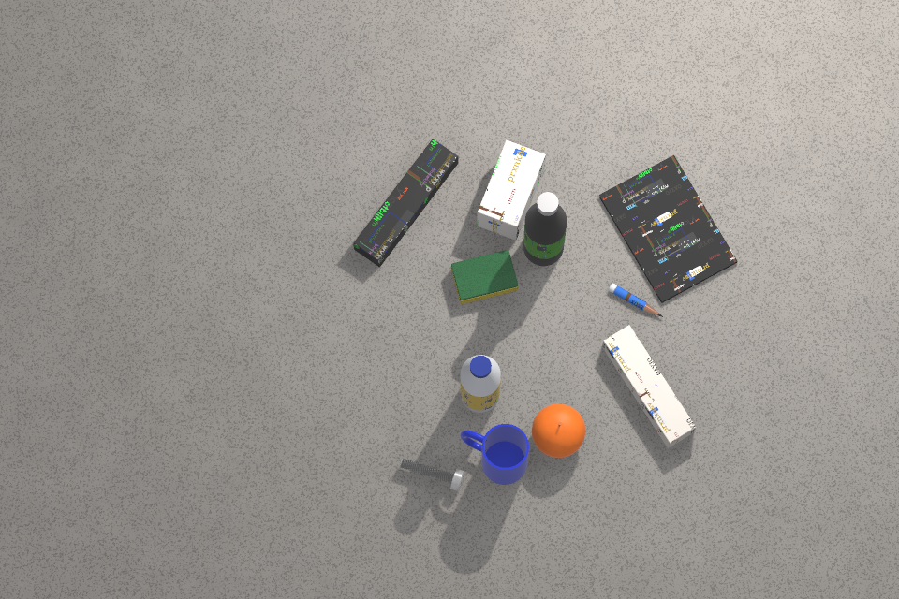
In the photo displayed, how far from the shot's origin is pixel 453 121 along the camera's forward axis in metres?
4.179

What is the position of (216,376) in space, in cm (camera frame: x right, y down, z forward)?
(-34.0, 11.3, 408.3)

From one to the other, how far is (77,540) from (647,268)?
92.0 centimetres

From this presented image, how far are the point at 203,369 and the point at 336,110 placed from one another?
440 mm

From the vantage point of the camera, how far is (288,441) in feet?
13.316

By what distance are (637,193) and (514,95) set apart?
238mm

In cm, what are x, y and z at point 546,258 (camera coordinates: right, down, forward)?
(14.2, -5.9, 408.3)

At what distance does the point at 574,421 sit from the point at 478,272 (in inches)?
10.65

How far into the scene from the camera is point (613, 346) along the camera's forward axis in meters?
4.050

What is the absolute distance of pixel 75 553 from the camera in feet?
13.188

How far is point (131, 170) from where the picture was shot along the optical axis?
163.89 inches

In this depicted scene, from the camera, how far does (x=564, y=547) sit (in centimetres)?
401.7

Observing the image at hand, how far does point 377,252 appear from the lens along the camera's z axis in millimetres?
4090

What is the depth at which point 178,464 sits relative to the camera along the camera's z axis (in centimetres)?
405.1

